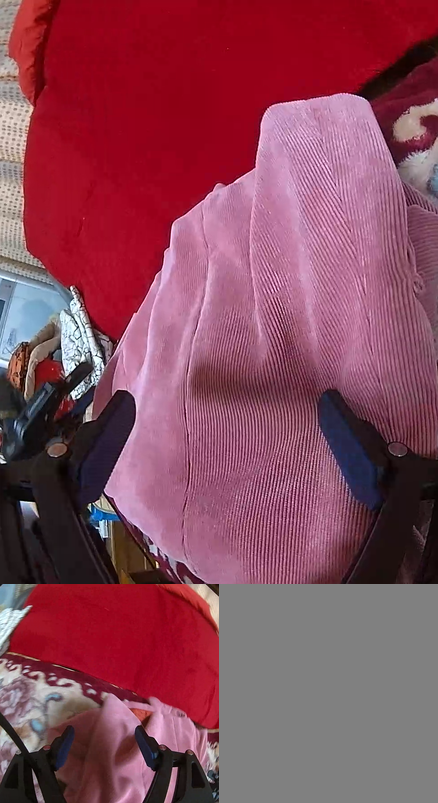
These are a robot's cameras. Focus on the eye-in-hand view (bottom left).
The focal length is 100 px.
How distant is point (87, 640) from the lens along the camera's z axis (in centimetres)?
24.7

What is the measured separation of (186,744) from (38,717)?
29.1 centimetres

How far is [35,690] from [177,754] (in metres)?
0.234

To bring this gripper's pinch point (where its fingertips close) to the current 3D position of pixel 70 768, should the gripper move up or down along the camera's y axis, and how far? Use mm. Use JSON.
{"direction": "down", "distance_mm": 54}

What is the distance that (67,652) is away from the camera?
24.8cm

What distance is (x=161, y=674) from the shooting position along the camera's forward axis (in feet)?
0.903

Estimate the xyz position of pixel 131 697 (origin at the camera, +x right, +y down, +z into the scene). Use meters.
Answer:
(0.051, 0.009, 0.237)

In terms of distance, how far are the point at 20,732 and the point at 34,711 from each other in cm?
4.4

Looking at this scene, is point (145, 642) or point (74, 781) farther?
point (145, 642)

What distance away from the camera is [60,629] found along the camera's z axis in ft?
0.771

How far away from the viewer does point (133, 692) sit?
0.269 meters

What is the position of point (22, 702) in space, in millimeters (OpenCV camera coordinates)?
(-158, 13, 139)

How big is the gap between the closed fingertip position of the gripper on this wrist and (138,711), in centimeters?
9.5

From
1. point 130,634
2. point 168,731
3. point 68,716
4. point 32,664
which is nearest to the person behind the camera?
point 68,716

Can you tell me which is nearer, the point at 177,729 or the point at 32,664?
the point at 177,729

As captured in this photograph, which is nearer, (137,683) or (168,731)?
(168,731)

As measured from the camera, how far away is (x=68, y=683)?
197 millimetres

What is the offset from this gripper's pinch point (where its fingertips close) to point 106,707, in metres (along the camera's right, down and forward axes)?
(0.003, -0.022, 0.028)

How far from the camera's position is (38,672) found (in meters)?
0.199

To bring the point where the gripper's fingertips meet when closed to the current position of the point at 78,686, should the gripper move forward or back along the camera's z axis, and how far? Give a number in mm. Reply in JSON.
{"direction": "forward", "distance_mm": 71}

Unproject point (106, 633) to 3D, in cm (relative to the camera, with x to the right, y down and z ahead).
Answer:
(-0.5, -16.3, 24.7)

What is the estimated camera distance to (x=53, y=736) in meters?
0.118

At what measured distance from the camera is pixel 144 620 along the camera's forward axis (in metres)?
0.241

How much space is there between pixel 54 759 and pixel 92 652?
0.826 ft

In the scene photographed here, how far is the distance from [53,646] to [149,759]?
0.321 metres

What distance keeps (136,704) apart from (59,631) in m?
0.285

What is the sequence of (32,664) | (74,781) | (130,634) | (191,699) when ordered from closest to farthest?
(74,781) → (32,664) → (130,634) → (191,699)
